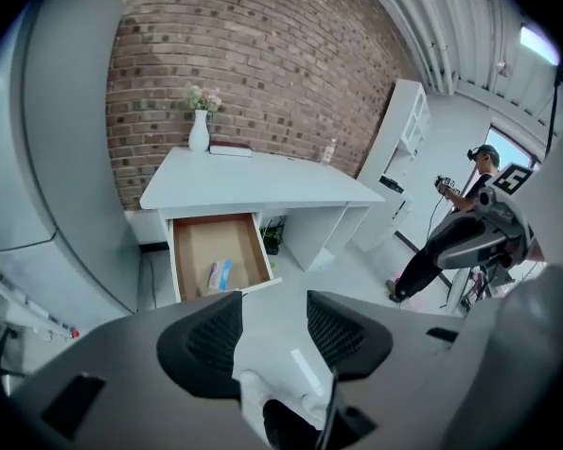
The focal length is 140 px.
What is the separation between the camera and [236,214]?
61.5 cm

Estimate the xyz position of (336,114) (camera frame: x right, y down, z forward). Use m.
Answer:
(0.505, -1.006, 1.066)

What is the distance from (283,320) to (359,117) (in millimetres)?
2013

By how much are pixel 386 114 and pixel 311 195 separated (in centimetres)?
178.8

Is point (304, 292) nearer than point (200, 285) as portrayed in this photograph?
No

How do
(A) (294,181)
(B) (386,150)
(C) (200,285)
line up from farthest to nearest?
1. (B) (386,150)
2. (A) (294,181)
3. (C) (200,285)

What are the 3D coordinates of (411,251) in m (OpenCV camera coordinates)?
(2.533, 0.534, 2.220)

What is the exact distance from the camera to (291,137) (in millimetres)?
1030

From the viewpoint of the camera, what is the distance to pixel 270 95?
73.9 cm

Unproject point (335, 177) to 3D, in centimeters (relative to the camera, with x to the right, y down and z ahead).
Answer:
(39.5, -34.9, 97.9)

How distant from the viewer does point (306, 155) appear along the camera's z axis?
1.219 meters

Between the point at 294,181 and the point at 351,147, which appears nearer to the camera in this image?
the point at 294,181

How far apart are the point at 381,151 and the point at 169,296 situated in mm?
2511

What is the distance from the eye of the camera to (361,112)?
1.167 m

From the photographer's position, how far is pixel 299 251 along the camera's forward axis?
130.7cm

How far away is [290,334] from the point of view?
830 mm

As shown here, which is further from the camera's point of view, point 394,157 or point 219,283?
point 394,157

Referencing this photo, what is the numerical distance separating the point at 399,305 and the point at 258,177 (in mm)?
1895

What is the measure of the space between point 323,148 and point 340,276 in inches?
50.70

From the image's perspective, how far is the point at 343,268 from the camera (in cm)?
145.5

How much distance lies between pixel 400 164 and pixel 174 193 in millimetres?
2928

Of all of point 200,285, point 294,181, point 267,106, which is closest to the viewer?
point 200,285

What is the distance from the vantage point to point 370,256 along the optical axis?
69.17 inches
